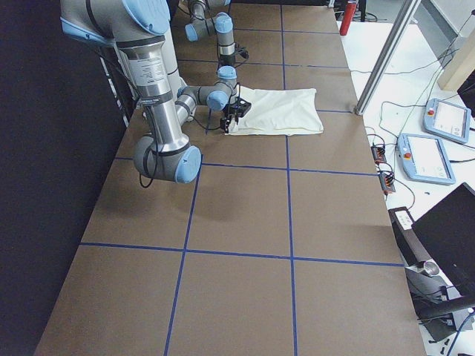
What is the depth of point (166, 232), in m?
1.061
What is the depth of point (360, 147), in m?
1.307
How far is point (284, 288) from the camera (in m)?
0.946
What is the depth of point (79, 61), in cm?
101.2
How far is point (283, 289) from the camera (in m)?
0.942
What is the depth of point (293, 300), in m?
0.922
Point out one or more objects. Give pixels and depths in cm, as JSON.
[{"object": "aluminium frame post", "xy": [407, 12], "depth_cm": 101.8}, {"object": "black power strip", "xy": [387, 179], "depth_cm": 128.2}, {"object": "shiny metal cylinder", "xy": [430, 268], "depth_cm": 106.3}, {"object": "black monitor with stand", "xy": [447, 231], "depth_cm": 86.7}, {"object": "red fire extinguisher", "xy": [349, 11], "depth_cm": 195.4}]
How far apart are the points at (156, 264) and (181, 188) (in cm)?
32.9
